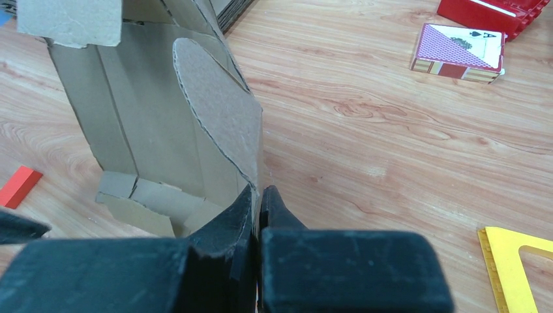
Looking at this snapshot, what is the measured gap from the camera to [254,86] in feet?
1.237

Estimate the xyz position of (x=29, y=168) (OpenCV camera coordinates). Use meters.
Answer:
(-0.312, 0.017, 0.353)

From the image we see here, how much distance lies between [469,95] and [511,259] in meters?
0.185

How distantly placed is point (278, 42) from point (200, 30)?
258 mm

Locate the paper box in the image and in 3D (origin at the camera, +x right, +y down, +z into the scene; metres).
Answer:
(150, 130), at (-0.113, -0.022, 0.256)

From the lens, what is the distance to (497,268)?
225 mm

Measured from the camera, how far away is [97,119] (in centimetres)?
26.5

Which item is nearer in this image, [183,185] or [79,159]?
[183,185]

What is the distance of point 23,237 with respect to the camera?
17.6 cm

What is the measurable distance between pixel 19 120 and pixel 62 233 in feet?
0.734

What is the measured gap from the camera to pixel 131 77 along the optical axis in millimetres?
221

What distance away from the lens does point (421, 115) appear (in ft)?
1.048

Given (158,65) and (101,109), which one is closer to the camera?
(158,65)

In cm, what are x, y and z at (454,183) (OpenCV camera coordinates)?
(18.1, 2.9, 27.8)

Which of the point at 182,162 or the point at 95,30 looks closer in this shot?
the point at 95,30

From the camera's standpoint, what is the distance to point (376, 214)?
10.82 inches

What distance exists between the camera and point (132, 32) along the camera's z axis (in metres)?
0.194

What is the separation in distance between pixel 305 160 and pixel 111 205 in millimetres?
226
